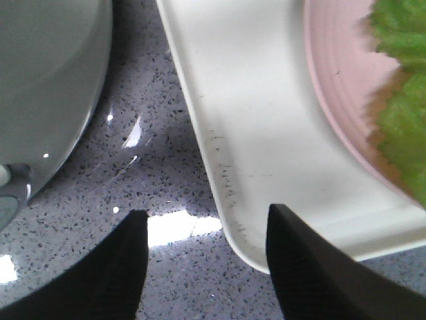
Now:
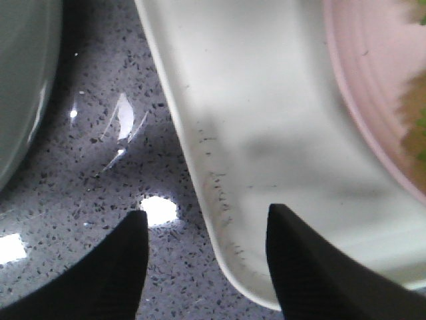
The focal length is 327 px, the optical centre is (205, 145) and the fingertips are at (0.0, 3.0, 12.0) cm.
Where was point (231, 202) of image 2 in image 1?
[235, 188]
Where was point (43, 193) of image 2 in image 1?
[81, 181]
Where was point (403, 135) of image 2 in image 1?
[367, 134]
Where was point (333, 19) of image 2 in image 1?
[311, 46]
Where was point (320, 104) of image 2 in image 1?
[305, 110]
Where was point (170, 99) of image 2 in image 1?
[189, 105]
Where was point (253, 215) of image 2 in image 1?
[253, 199]
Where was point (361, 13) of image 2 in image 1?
[333, 43]
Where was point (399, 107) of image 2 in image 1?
[364, 113]
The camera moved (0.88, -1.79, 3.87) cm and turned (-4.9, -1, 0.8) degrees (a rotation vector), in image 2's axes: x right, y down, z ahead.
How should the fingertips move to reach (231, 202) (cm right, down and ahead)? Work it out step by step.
Match in image 1: (235, 188)
Lens distortion: small
Without the rotation = (235, 188) rotated by (4.9, 1, -0.8) degrees = (241, 159)
Parallax in y = 159 - 202 = -43 px
Pixels from centre = 159 - 145 = 14 px
Depth = (focal length × move down - pixels from centre × move ahead) / parallax = (327 × (-1.79) - 14 × 3.87) / (-43) = (-585.33 - 54.18) / (-43) = -639.51 / (-43) = 14.9 cm
Right of the camera = (x - centre x) × depth / focal length = (231 - 205) × 14.9 / 327 = 1.2 cm
Down from the camera = (y - centre y) × depth / focal length = (202 - 145) × 14.9 / 327 = 2.6 cm
From the fingertips = (right, down, depth) - fingertips = (1.2, 2.6, 14.9) - (0.0, 3.0, 12.0) = (1.2, -0.4, 2.9) cm
Between the fingers? no
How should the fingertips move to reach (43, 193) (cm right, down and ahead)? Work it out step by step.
Match in image 1: (81, 181)
Lens distortion: small
Without the rotation = (81, 181) rotated by (4.9, 1, -0.8) degrees = (89, 154)
Parallax in x = 89 - 43 = 46 px
Pixels from centre = 89 - 205 = -116 px
Depth = (focal length × move right - pixels from centre × move ahead) / parallax = (327 × 0.88 - (-116) × 3.87) / 46 = (287.76 - (-448.92)) / 46 = 736.68 / 46 = 16.0 cm
Right of the camera = (x - centre x) × depth / focal length = (43 - 205) × 16.0 / 327 = -7.9 cm
Down from the camera = (y - centre y) × depth / focal length = (193 - 145) × 16.0 / 327 = 2.3 cm
From the fingertips = (right, down, depth) - fingertips = (-7.9, 2.3, 16.0) - (0.0, 3.0, 12.0) = (-7.9, -0.7, 4.0) cm
Between the fingers? no
